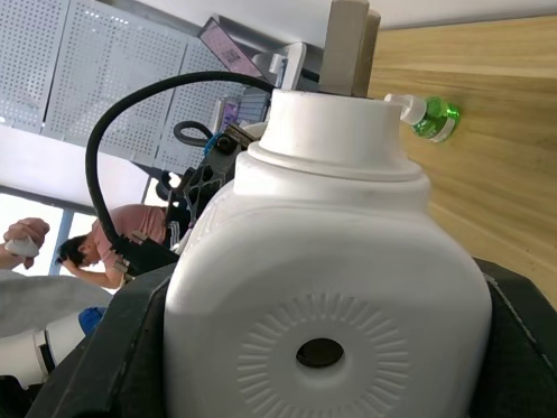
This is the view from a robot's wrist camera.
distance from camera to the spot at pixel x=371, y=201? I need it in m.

Relative to the camera, the spot at pixel x=371, y=201 sits at a depth of 0.072 meters.

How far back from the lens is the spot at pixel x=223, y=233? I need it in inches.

From the lens, the spot at pixel x=223, y=233 is about 2.7 inches away.

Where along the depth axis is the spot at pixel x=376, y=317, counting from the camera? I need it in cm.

The spot at pixel x=376, y=317 sits 7.1 centimeters from the camera.

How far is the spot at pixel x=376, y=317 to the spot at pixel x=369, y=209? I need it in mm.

Straight-line distance, the spot at pixel x=376, y=317 to the spot at pixel x=369, y=209: 18 millimeters.

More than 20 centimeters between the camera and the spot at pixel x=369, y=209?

No

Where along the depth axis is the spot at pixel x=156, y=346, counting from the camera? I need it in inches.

The distance from the camera to the spot at pixel x=156, y=346 is 2.8 inches.

